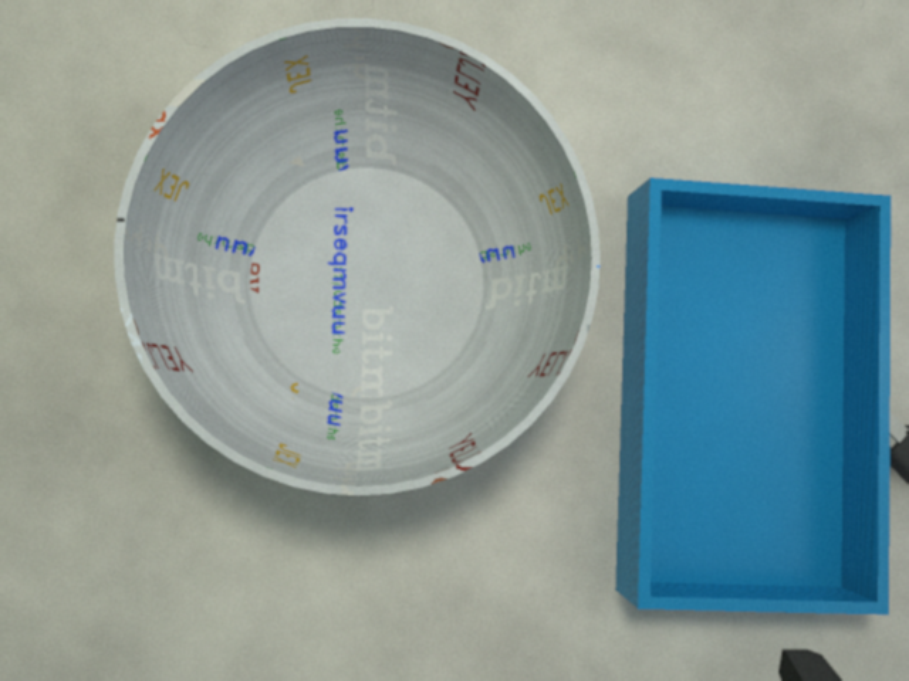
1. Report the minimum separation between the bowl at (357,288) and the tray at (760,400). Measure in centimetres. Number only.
4.1
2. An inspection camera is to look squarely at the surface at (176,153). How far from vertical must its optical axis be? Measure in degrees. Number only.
81
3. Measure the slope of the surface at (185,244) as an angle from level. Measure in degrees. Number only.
63
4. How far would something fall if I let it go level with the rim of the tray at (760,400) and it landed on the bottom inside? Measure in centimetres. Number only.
2.6
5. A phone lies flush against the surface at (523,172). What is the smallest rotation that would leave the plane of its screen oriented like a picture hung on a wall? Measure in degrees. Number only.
21
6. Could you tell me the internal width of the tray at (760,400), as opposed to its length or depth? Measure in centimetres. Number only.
9.7
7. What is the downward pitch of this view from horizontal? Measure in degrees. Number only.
83
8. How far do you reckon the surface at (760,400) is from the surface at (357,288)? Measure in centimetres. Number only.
18.7
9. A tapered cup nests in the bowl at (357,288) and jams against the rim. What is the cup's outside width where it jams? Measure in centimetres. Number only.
15.8
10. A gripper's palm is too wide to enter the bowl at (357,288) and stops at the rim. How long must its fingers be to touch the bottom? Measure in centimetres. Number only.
7.0
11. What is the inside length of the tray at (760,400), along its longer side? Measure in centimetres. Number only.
16.7
